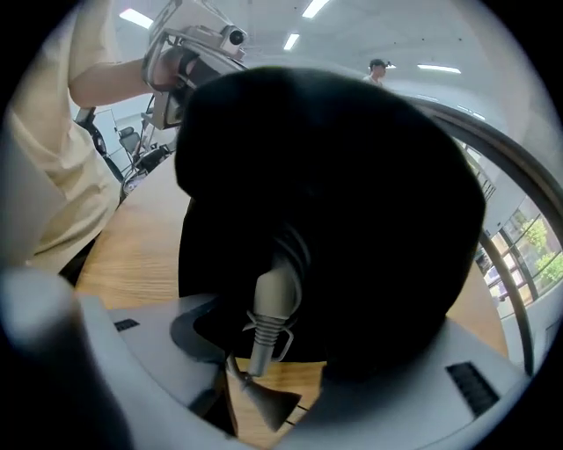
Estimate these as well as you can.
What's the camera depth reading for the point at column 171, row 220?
18.6 centimetres
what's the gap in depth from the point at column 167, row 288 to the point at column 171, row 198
11.5 centimetres
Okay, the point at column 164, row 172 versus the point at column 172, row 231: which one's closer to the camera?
the point at column 172, row 231
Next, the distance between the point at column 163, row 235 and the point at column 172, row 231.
1.8 centimetres
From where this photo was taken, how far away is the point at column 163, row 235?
16.5 centimetres
